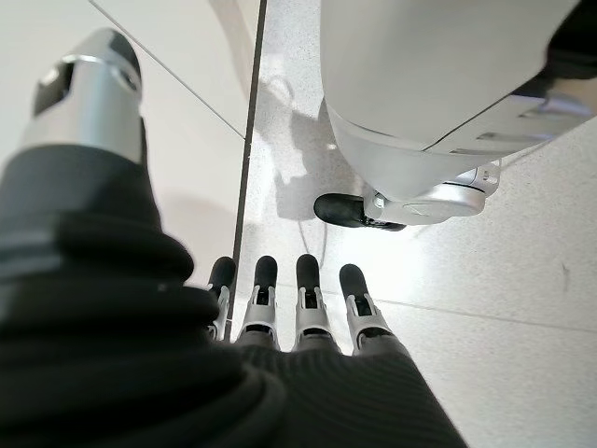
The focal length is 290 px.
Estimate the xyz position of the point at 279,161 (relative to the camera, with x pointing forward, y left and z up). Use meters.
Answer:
(0.632, -0.002, 0.099)

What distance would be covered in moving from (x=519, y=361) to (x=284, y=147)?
593 millimetres

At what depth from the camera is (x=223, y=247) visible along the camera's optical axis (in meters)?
0.52

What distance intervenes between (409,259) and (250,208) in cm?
33.6

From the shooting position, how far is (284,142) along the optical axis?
63.4 cm

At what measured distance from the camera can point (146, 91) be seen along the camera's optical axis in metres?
0.31

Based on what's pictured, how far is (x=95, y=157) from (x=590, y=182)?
30.36 inches

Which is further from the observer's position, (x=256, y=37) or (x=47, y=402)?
(x=256, y=37)

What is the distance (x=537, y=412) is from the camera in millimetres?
531

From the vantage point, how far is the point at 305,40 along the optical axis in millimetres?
645

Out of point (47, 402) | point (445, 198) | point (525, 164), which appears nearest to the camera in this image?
point (47, 402)

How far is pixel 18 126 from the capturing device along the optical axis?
199 millimetres

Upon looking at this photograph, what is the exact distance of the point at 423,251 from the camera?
22.79 inches

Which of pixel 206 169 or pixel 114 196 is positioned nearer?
pixel 114 196

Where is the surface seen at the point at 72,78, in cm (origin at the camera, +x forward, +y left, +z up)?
(6.5, 4.4, 2.8)

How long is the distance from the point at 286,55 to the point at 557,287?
686 mm

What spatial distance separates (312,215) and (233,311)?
0.850 ft

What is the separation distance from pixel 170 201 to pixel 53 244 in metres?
0.33

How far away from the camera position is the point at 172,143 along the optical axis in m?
0.36

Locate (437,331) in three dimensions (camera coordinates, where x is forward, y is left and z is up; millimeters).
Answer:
(564, -301, -235)

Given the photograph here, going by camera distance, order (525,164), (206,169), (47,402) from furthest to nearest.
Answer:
1. (525,164)
2. (206,169)
3. (47,402)

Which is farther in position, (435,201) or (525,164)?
(525,164)

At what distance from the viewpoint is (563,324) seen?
0.53 meters
